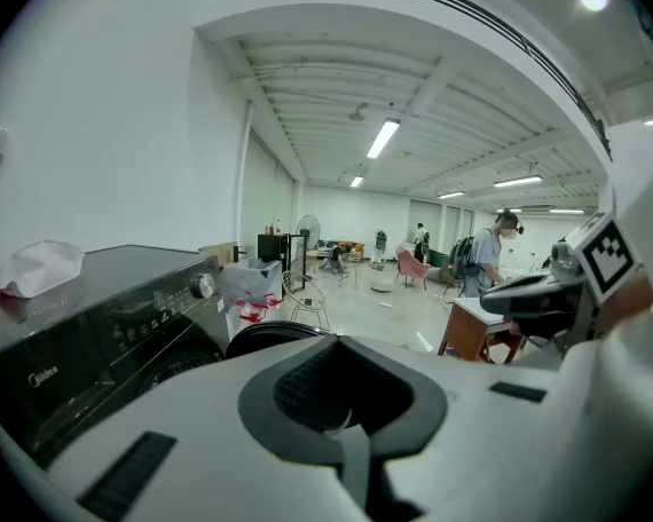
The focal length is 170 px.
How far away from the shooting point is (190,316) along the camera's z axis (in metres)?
0.358

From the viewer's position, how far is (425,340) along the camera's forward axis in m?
1.894

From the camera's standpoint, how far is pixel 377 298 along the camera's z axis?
314.6 cm

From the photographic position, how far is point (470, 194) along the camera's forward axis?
14.587ft

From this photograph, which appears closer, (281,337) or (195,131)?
(281,337)

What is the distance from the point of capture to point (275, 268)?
5.930ft

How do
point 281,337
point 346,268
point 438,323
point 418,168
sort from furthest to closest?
point 346,268 > point 418,168 > point 438,323 > point 281,337

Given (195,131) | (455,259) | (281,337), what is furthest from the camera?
(455,259)

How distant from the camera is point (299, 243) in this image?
11.045ft

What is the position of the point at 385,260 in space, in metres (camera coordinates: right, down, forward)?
(2.111, -0.009, 5.978)

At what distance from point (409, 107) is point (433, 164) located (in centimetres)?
224.2

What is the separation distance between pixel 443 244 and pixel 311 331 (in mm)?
6736

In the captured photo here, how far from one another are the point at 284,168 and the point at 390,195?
367.5cm

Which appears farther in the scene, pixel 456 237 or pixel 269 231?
pixel 456 237

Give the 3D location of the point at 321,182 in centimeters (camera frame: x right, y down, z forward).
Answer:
(-19.9, -273.9, 567.7)

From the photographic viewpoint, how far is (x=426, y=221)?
561.0 centimetres

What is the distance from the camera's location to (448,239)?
17.942ft

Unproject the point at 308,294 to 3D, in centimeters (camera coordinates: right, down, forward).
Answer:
(-32.1, 61.1, 309.4)

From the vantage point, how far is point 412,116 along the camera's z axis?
63.02 inches

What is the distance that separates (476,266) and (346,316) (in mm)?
1761

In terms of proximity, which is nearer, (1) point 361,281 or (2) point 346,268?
(1) point 361,281

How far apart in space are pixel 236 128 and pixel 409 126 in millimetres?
2474

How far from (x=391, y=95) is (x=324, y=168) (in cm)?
338.3
